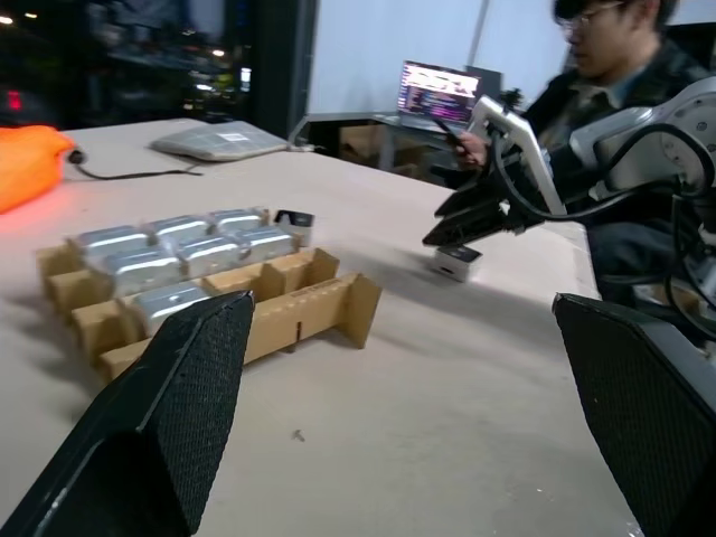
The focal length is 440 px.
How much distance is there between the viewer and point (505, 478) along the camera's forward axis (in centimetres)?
23.0

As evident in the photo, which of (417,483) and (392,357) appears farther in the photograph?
(392,357)

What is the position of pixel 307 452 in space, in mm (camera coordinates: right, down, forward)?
(-26, 92, 224)

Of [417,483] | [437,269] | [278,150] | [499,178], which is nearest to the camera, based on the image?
[417,483]

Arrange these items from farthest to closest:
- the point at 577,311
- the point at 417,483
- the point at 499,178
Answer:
1. the point at 499,178
2. the point at 417,483
3. the point at 577,311

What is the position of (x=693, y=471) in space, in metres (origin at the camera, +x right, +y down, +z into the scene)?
(0.047, 0.028, 0.062)

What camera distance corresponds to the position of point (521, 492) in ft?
0.731

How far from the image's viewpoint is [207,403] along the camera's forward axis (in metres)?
0.075

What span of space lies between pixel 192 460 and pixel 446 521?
0.564 ft

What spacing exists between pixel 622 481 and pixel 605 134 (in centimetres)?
33.8

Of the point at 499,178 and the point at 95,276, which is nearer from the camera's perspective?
the point at 95,276

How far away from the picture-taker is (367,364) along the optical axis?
0.969 ft

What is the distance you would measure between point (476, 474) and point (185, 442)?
7.91 inches

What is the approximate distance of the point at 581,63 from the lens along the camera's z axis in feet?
3.288

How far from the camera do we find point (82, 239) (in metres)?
0.288

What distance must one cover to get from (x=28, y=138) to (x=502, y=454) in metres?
0.501

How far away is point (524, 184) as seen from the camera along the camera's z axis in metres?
0.344

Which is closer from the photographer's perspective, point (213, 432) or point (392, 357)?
point (213, 432)

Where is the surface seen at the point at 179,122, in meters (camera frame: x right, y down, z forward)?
(-0.335, -0.281, 0.826)

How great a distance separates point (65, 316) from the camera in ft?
0.900

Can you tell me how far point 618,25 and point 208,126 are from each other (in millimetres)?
862

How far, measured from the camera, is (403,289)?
39.6 cm

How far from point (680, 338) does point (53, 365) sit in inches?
11.21
